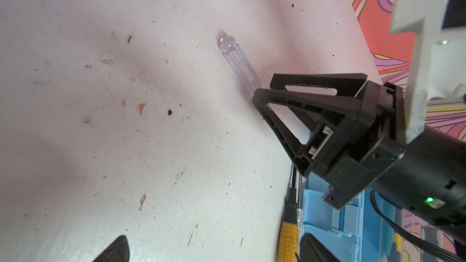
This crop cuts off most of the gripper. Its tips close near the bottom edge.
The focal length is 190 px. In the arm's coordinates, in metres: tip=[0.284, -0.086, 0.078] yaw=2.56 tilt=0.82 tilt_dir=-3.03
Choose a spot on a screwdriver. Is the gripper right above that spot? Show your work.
Screwdriver: pixel (289, 228)
Where the gripper would land: (152, 210)
Gap right in the image ~ 0.172 m
Gap up in the image ~ -0.056 m
Image right, in the arm's axes = (cos(yaw), sin(yaw)) = (cos(2.56), sin(2.56)) = (-0.836, 0.549)
Image up, in the arm's axes = (-sin(yaw), cos(yaw)) = (-0.549, -0.836)
Move = gap right * image right + gap up * image up = 0.172 * (-0.836, 0.549) + (-0.056) * (-0.549, -0.836) = (-0.113, 0.141) m
Target = tip + move = (0.284, -0.086) + (-0.113, 0.141) = (0.171, 0.055) m
Length of the move = sqrt((-0.113)**2 + 0.141**2) = 0.181 m
Lined up (within 0.02 m)? 0.181 >= 0.02, so no
